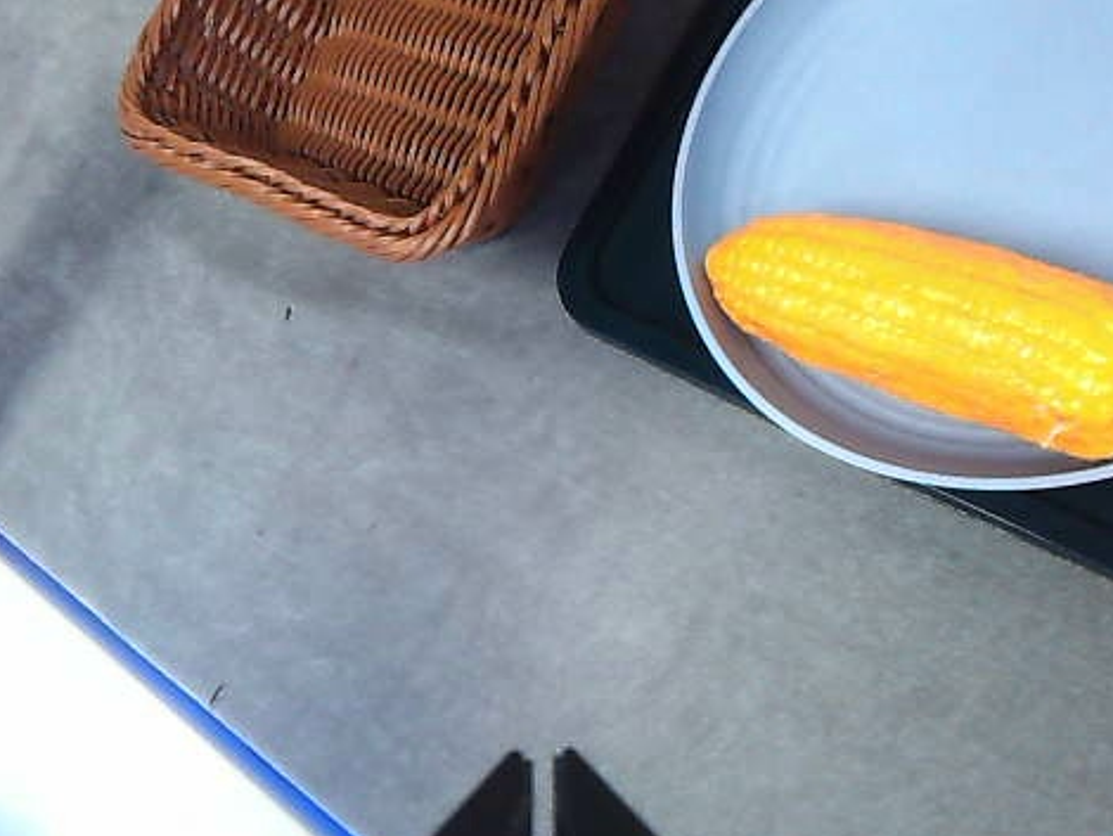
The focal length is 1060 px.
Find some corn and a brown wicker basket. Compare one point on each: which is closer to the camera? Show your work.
Corn: pixel (979, 332), depth ≈ 27.3 cm
Brown wicker basket: pixel (372, 100), depth ≈ 42.8 cm
Compare the depths: 27.3 < 42.8
Closer: corn
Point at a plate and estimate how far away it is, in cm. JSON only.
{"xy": [1069, 112], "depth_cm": 31.6}
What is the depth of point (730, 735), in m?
0.324
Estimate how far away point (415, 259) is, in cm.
34.8
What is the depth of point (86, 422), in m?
0.481
